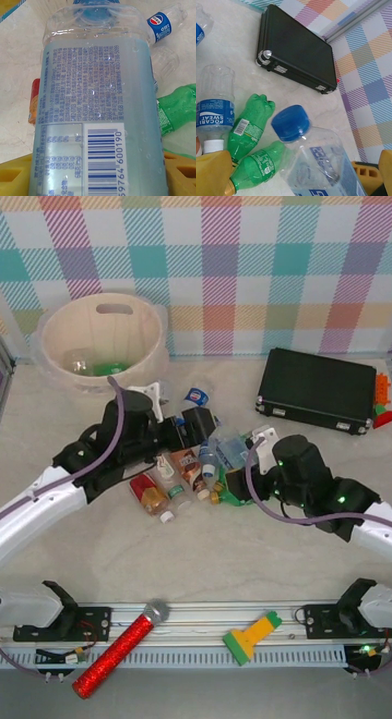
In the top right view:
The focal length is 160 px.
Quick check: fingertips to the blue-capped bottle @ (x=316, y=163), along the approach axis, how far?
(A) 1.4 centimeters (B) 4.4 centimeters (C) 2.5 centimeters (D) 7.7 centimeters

(C)

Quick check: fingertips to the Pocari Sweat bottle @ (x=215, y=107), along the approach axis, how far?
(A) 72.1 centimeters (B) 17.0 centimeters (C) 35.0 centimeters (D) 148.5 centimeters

(B)

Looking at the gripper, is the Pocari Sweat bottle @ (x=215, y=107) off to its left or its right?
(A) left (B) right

(A)

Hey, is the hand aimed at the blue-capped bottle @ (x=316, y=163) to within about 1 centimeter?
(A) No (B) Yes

(A)

